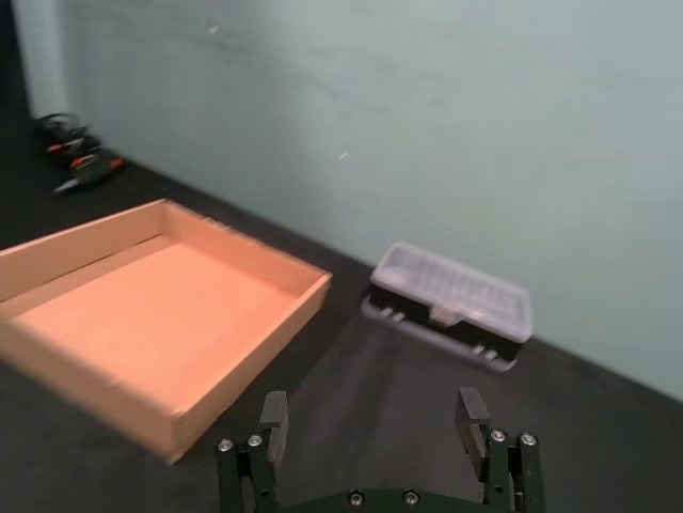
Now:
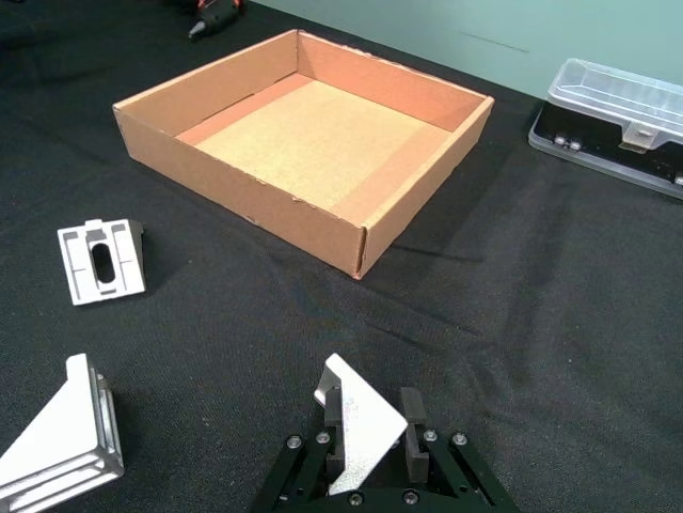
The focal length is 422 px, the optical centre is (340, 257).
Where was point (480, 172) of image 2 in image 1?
[317, 340]
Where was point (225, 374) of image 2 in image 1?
out of view
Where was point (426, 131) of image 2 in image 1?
[274, 297]
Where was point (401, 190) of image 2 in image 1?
[221, 373]
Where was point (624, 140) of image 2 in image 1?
[431, 318]
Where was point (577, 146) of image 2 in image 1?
[402, 317]
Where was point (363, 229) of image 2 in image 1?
[173, 417]
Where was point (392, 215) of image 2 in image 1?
[210, 397]
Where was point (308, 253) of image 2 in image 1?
[126, 434]
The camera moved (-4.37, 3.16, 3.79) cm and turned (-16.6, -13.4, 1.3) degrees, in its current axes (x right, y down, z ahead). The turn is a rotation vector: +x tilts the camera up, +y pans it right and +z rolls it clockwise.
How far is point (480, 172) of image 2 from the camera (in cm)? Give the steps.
Match in image 1: (317, 340)
Lens distortion: small
Corrected for the turn = (317, 340) rotated by (16.6, 13.4, -1.3) degrees = (417, 216)
Disparity in x = 417 − 480 = -63 px
Pixels from centre = 417 − 340 = 77 px
Depth = (focal length × move right − pixels from centre × move ahead) ÷ disparity = (422 × (-4.37) − 77 × 3.79) ÷ (-63) = (-1844.14 − 291.83) ÷ (-63) = -2135.97 ÷ (-63) = 33.9 cm
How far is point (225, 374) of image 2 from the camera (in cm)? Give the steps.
Match in image 1: out of view, so can't triangulate
Estimated depth ≈ 20.0 cm
